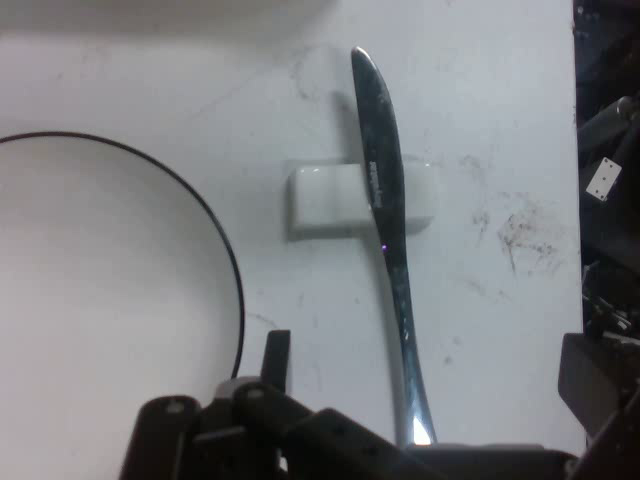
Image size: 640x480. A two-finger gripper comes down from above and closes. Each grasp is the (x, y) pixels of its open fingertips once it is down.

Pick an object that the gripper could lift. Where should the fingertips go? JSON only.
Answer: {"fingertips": [[279, 215], [438, 161]]}

